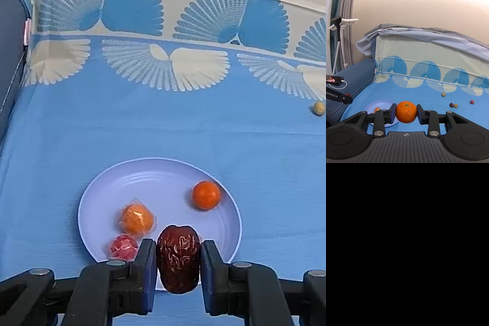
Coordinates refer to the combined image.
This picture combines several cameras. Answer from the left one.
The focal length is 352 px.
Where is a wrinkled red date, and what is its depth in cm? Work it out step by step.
Location: (178, 263)
Edge pixels: (178, 226), (178, 294)
Size in pixels = 294 - 226 = 68 px
True size ≈ 2.8 cm
Depth = focal length × true size / size in pixels = 352 × 2.8 / 68 = 14.5 cm
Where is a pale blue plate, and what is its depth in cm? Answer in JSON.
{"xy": [105, 192], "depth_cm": 45.8}
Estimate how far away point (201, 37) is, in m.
0.76
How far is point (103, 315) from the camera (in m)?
0.07
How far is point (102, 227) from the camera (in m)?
0.42
